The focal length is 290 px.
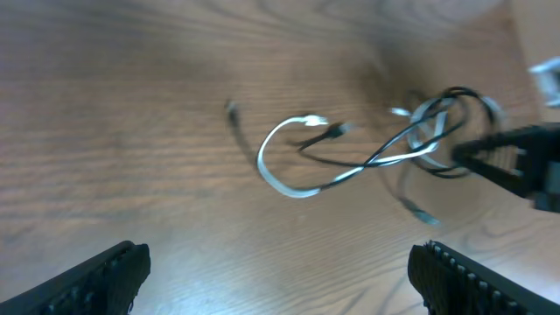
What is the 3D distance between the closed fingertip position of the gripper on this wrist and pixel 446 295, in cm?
5.1

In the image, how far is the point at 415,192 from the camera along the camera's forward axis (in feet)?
1.58

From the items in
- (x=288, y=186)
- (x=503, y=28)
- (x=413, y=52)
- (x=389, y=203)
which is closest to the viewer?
(x=288, y=186)

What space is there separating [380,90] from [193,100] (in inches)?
12.21

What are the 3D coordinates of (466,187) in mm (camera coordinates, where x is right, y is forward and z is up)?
(364, 556, -59)

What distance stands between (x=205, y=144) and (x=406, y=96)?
373 millimetres

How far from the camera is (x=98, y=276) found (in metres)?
0.07

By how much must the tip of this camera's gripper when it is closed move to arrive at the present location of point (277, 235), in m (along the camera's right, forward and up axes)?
(-0.005, 0.257, -0.063)

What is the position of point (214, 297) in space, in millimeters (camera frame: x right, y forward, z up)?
(-73, 307, -151)

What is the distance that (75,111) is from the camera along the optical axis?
0.27 m

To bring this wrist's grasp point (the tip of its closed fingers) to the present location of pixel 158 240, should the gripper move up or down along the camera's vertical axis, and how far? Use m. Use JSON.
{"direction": "down", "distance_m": 0.050}

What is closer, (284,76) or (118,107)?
(118,107)

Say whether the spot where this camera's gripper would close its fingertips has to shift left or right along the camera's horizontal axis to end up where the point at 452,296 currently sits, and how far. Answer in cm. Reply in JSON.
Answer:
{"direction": "right", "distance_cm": 4.9}

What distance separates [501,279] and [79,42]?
36.3 centimetres

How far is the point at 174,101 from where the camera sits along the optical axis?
31.7cm

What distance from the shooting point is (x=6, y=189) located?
0.787ft

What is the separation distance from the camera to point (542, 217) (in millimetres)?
687

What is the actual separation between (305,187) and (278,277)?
11.8 centimetres

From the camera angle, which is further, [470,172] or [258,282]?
[470,172]

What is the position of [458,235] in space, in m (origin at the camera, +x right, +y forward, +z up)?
(0.327, 0.522, -0.144)

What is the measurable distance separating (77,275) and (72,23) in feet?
1.02

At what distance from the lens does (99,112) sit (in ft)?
0.92

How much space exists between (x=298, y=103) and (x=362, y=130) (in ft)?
0.39

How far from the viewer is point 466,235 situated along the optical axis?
0.53 meters

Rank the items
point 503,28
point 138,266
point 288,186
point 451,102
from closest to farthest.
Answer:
point 138,266, point 288,186, point 451,102, point 503,28

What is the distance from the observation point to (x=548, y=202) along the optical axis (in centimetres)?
24.3

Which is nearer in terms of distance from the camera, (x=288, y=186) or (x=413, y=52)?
(x=288, y=186)
